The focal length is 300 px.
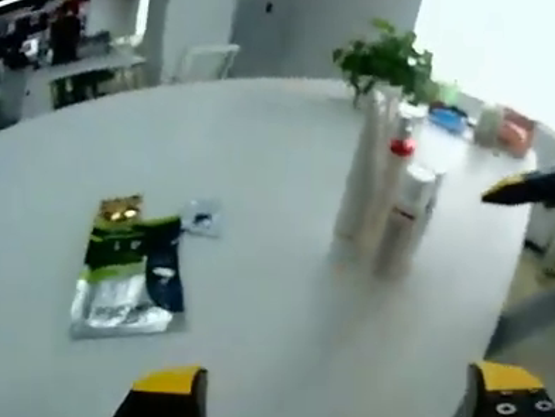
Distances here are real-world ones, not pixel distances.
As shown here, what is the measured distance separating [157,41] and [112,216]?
2753 mm

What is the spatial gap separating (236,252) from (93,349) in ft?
0.599

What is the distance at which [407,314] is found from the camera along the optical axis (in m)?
0.265

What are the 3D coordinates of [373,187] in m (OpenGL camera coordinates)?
(0.094, 0.022, -0.286)

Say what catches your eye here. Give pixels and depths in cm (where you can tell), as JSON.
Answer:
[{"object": "tall white squeeze tube", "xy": [362, 170], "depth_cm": 26.8}, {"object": "small white bottle", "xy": [418, 194], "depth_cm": 25.3}, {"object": "red collar", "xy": [401, 149], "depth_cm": 28.9}, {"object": "green potted plant", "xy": [384, 57], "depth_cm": 85.5}, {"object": "round white table", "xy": [43, 207]}]

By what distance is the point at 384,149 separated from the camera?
0.270m

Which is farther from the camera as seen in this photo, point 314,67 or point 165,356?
point 314,67

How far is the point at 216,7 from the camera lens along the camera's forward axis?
2462 mm

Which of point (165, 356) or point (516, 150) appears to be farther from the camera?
point (516, 150)

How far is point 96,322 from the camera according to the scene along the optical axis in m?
0.224

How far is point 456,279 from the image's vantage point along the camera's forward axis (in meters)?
0.311

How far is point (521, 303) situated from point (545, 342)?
1584mm

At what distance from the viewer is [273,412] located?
18.2cm

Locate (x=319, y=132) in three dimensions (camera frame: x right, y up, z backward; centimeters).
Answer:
(9.7, 18.4, -70.1)

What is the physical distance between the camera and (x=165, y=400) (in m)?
0.078

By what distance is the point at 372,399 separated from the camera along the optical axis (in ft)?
0.626

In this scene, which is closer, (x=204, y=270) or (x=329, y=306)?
(x=329, y=306)

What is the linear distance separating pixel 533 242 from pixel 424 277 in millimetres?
2297
